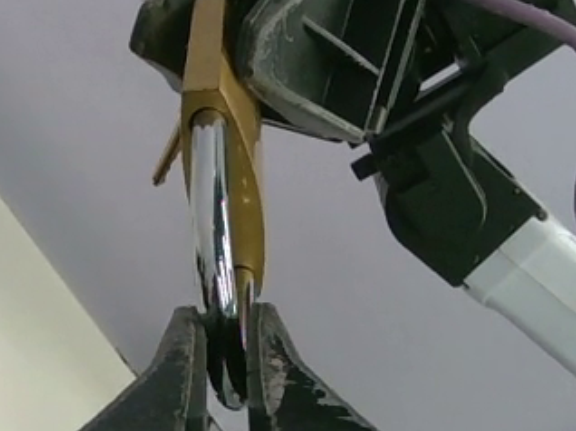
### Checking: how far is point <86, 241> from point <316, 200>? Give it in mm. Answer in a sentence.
My estimate is 250 mm.

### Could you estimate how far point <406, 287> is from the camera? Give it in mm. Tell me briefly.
Estimated at 729 mm.

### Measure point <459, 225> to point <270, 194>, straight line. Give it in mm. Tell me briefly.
Looks like 387 mm.

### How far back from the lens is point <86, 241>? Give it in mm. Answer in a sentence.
The depth is 745 mm.

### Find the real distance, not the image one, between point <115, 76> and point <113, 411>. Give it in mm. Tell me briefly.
Somewhere around 646 mm.

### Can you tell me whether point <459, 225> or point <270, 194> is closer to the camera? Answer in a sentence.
The closer one is point <459, 225>.

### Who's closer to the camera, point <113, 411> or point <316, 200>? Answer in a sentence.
I'd say point <113, 411>.

